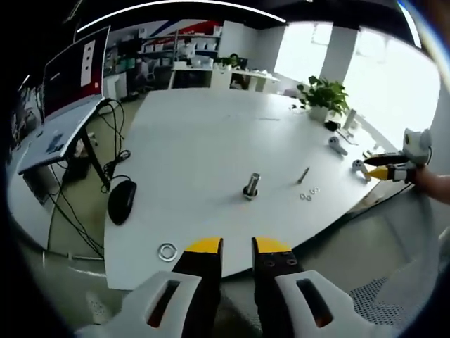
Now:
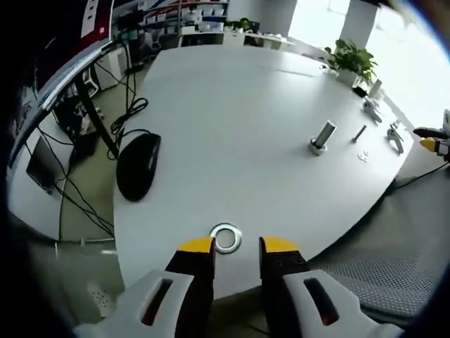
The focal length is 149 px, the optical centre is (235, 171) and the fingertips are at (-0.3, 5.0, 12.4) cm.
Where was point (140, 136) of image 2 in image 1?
[123, 182]
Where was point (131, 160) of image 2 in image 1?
[117, 199]
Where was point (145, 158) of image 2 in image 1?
[125, 199]
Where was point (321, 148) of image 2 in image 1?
[252, 195]
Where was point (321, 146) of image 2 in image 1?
[252, 193]
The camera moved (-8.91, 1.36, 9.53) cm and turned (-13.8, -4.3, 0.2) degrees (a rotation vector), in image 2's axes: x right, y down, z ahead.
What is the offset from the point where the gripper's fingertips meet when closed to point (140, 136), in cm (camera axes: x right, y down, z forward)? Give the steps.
In image 1: (123, 182)
Lens distortion: too large to triangulate
Depth by eye ≈ 19.7 cm
Right of the camera ≈ -14.9 cm
Down from the camera ≈ -5.5 cm
Offset = (right, down, depth) - fingertips = (-14.9, -5.5, 19.7) - (-0.3, 5.0, 12.4) = (-14.6, -10.5, 7.3) cm
Between the fingers? no
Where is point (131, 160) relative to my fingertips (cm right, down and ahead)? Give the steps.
In image 1: (117, 199)
Lens distortion: too large to triangulate
Depth by eye ≈ 16.3 cm
Right of the camera ≈ -13.8 cm
Down from the camera ≈ -1.5 cm
Offset = (right, down, depth) - fingertips = (-13.8, -1.5, 16.3) - (-0.3, 5.0, 12.4) = (-13.5, -6.5, 3.9) cm
Between the fingers? no
